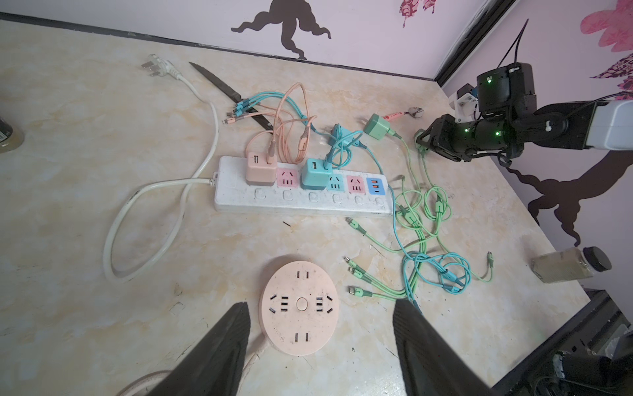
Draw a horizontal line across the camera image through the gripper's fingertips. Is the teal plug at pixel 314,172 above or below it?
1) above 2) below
1
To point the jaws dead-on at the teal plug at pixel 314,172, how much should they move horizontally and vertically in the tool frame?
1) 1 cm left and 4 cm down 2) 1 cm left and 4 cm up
1
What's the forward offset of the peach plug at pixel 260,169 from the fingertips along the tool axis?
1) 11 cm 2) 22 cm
2
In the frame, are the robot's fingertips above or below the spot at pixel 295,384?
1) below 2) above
2
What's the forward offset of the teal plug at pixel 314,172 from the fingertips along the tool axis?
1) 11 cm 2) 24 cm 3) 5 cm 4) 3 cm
2
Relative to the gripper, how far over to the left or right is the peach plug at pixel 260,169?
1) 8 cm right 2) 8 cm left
2
